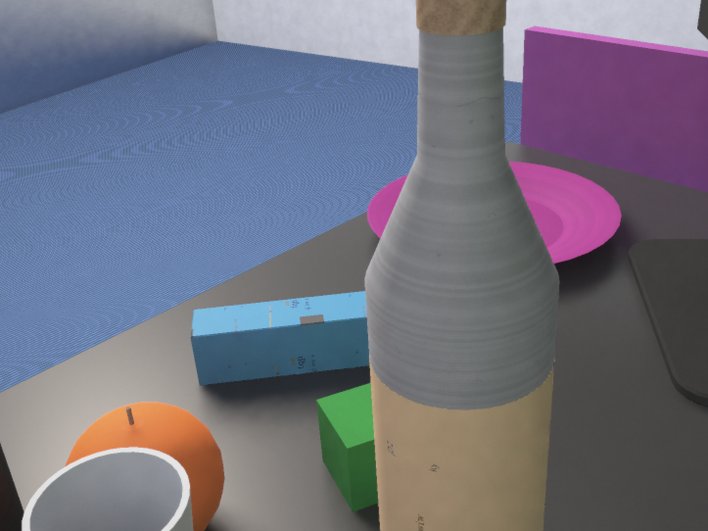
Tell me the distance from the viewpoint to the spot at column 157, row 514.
15.1 inches.
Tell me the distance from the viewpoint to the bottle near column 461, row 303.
11.6 inches.
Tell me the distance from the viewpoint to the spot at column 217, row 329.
22.5 inches.
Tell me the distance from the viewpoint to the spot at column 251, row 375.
23.1 inches.
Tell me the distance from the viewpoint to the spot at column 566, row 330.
24.3 inches.
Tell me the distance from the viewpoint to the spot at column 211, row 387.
23.0 inches.
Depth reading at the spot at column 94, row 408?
22.5 inches.
